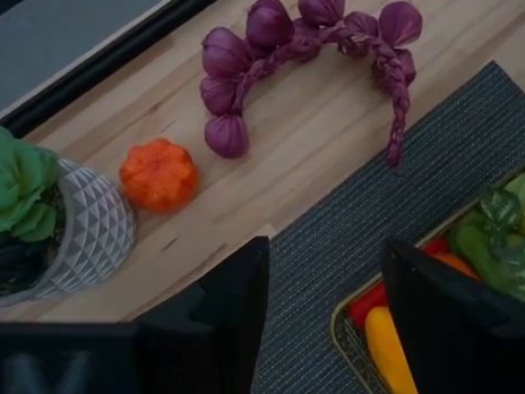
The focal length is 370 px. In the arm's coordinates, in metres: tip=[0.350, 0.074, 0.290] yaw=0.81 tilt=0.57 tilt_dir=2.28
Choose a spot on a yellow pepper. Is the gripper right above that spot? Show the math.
Yellow pepper: at (381, 336)
Going straight down, the gripper lands at: (291, 269)
Error right in the picture ≈ 0.078 m
Error up in the picture ≈ -0.060 m
Picture right, in the arm's axes = (cos(yaw), sin(yaw)) = (cos(0.81), sin(0.81)) = (0.689, 0.724)
Picture up, in the arm's axes = (-sin(yaw), cos(yaw)) = (-0.724, 0.689)
Move = error right × picture right + error up × picture up = 0.078 × (0.689, 0.724) + (-0.060) × (-0.724, 0.689) = (0.097, 0.015) m
New position = tip + move = (0.350, 0.074) + (0.097, 0.015) = (0.447, 0.089) m
Length of the move = √(0.097² + 0.015²) = 0.098 m
Lined up (within 0.02 m)? 0.098 ≥ 0.02, so no
